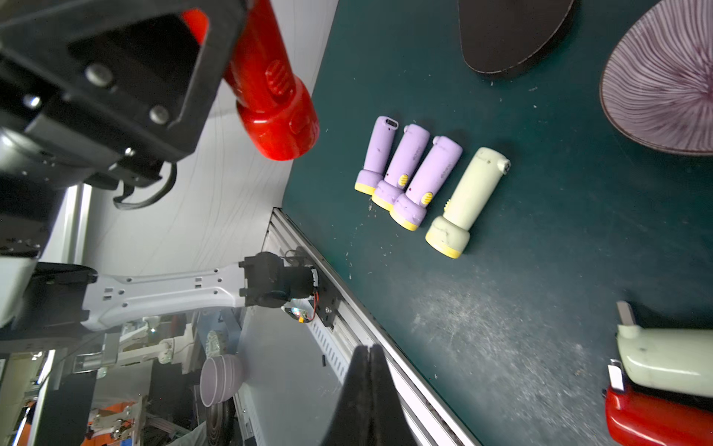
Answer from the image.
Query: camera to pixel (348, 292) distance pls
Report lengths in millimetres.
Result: It's 459mm away.
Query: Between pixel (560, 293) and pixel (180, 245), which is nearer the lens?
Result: Pixel (560, 293) is closer to the camera.
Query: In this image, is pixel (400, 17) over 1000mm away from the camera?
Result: no
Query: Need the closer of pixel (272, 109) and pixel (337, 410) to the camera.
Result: Pixel (337, 410) is the nearer one.
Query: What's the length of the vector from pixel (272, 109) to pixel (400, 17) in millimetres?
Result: roughly 458mm
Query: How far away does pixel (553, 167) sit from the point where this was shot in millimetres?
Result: Estimated at 258mm.
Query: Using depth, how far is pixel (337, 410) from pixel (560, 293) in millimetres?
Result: That's roughly 262mm.
